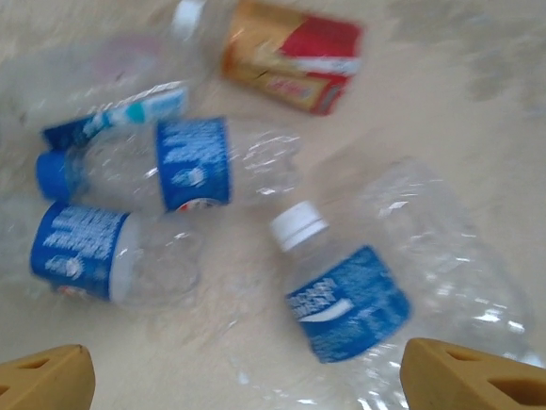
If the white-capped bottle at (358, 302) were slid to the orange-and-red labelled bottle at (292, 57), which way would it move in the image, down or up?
Up.
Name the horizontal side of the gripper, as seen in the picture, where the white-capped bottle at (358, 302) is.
Right.
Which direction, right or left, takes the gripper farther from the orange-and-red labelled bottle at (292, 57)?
Left.
